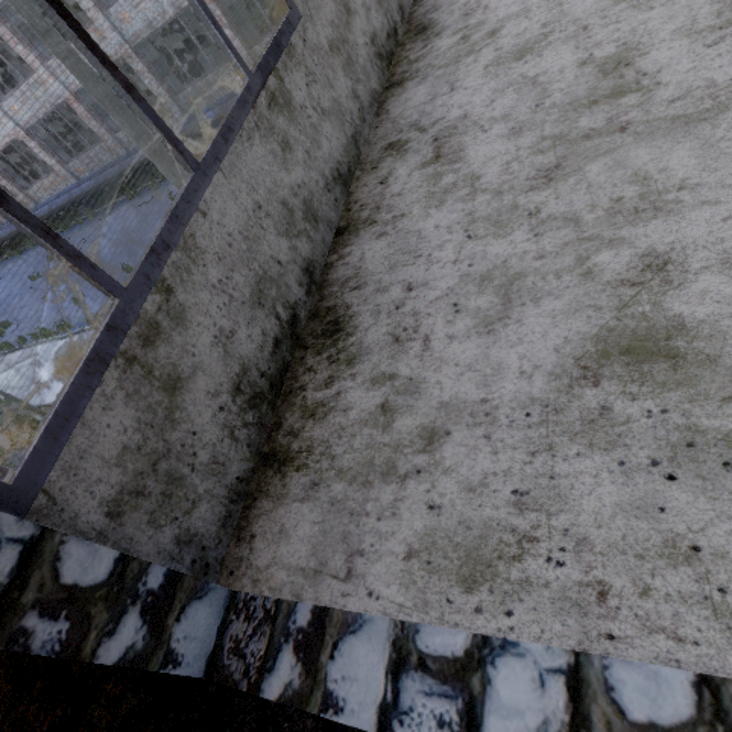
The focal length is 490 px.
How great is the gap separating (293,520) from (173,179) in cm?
1125

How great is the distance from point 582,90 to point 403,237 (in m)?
1.15

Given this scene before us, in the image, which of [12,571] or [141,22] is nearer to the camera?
[12,571]

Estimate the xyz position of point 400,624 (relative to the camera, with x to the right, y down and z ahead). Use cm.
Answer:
(10, 80, 146)

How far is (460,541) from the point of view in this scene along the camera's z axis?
5.00ft

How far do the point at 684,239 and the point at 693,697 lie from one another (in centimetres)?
143

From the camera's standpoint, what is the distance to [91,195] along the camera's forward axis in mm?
25797

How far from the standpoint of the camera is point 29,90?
2290 centimetres

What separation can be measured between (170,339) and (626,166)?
200cm

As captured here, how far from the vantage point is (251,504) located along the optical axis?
6.75 ft

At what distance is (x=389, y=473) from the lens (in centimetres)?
180

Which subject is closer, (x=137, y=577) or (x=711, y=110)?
(x=137, y=577)

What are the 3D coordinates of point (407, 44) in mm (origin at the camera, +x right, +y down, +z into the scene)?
(334, -2572, 4045)

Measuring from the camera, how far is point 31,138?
985 inches

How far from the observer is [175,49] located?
100 ft

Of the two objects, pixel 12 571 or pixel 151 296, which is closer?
pixel 12 571

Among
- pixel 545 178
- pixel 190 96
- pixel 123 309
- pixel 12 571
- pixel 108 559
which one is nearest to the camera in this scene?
pixel 12 571

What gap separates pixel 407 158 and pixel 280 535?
232cm

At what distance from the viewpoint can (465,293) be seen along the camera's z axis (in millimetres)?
2137

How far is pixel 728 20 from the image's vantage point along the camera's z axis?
2.29 m

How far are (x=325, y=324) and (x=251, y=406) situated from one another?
595mm

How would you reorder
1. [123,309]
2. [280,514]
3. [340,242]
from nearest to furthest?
[123,309], [280,514], [340,242]

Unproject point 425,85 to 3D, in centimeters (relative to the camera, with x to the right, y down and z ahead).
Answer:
(41, -193, 347)
